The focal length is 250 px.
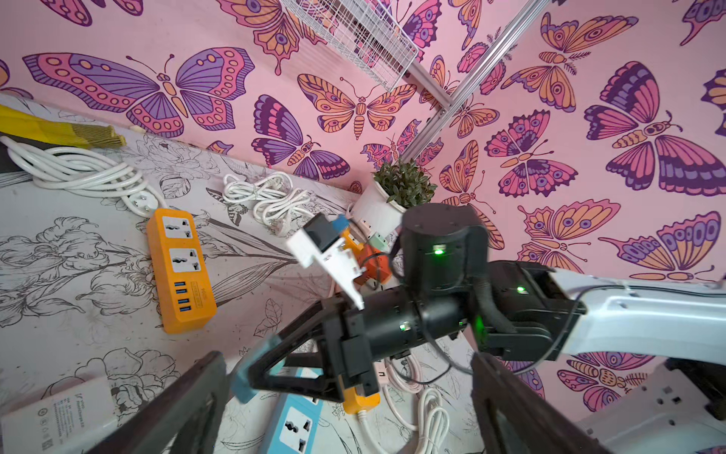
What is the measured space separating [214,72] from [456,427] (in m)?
0.78

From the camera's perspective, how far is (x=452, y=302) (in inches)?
8.12

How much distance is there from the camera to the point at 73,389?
0.732 feet

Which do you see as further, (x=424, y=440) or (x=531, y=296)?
(x=424, y=440)

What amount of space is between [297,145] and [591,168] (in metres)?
0.73

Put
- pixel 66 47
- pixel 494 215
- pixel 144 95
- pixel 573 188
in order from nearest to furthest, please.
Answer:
pixel 66 47 → pixel 144 95 → pixel 573 188 → pixel 494 215

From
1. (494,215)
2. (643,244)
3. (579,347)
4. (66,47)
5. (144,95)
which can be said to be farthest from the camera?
(494,215)

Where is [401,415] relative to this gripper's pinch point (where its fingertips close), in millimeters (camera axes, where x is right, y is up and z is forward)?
(81, -245, 321)

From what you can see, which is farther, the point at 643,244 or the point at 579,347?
the point at 643,244

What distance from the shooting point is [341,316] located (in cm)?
21.4

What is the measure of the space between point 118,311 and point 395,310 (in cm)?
30.8

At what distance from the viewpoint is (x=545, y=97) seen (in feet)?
2.25

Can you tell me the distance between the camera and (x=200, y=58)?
1.529 ft

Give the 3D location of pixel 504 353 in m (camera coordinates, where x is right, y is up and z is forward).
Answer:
(0.117, -0.095, 0.196)

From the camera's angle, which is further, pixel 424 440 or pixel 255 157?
pixel 255 157

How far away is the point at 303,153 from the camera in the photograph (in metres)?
0.71

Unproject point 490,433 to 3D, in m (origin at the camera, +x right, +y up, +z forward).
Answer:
(0.047, -0.068, 0.087)

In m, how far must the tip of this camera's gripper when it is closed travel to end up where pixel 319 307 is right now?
0.14

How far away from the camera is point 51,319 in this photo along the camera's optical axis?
25.0cm

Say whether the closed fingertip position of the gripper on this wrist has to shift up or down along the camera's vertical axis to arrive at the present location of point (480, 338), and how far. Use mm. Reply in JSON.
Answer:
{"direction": "down", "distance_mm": 36}

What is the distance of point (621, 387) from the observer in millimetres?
538

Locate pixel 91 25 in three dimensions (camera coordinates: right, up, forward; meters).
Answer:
(-0.386, 0.273, 0.377)

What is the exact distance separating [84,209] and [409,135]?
0.81m

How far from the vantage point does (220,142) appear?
58.3 centimetres

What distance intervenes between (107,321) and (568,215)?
880mm

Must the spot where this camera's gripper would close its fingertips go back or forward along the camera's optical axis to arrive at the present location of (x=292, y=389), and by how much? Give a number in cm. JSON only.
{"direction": "forward", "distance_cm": 10.3}

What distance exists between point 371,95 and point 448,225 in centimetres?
59.6
